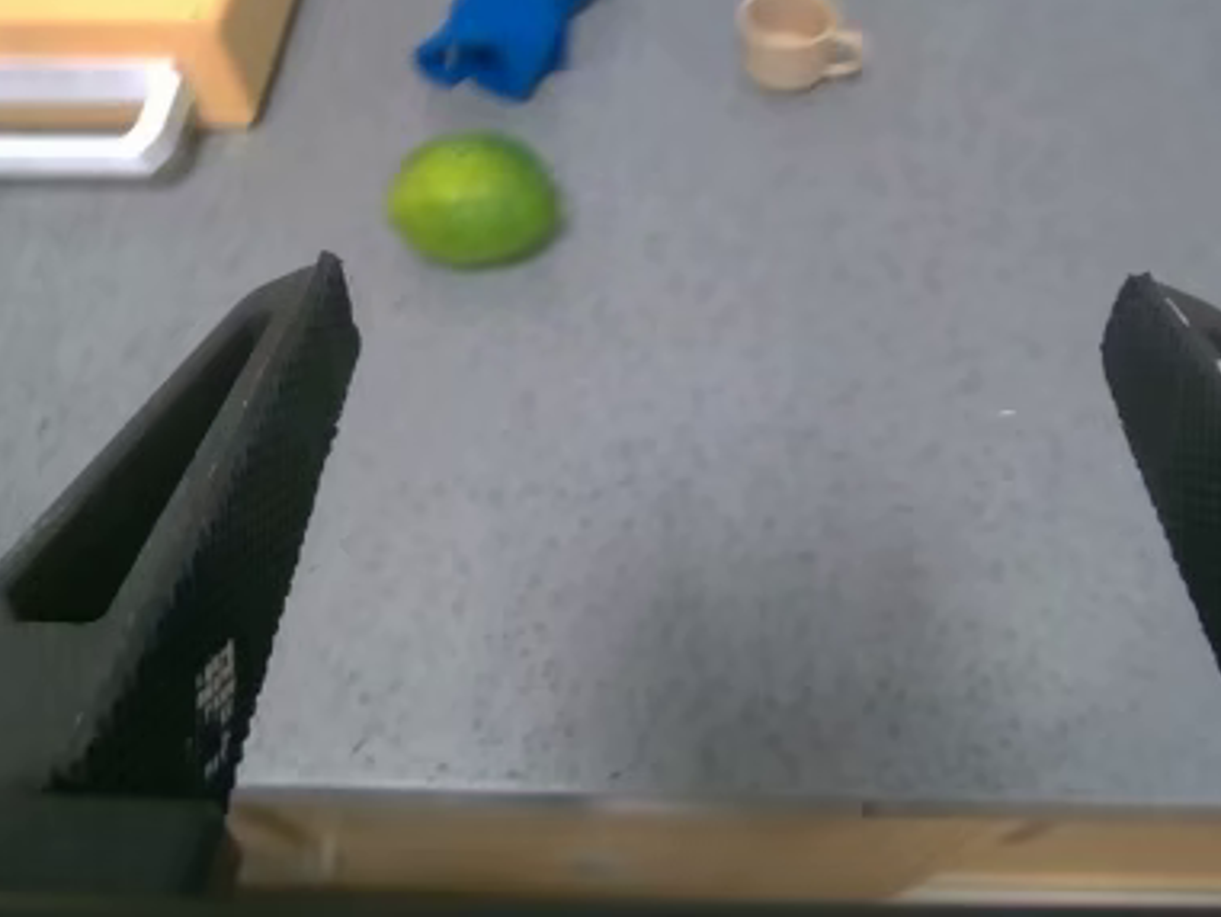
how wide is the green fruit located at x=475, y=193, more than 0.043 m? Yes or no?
yes
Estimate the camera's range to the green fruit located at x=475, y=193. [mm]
around 499 mm
